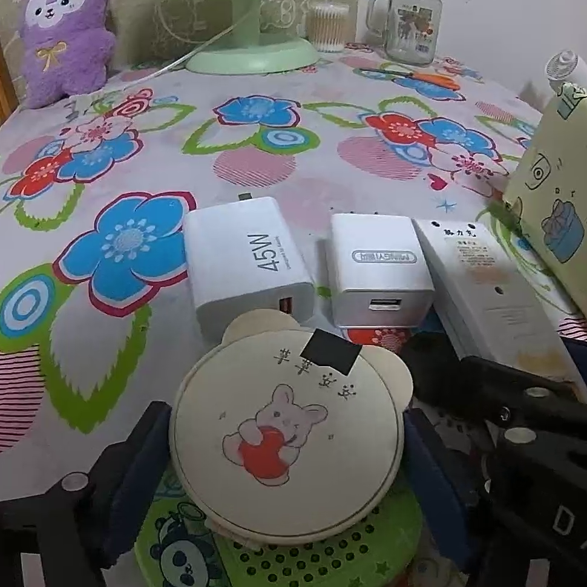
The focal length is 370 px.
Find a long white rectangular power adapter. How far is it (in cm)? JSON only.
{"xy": [244, 258], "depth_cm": 14.4}
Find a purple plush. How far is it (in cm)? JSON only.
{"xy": [69, 45], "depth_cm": 31.1}
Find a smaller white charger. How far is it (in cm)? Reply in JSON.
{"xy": [382, 283], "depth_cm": 13.8}
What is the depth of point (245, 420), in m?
0.111
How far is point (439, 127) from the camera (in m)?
0.283
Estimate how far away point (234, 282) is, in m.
0.136
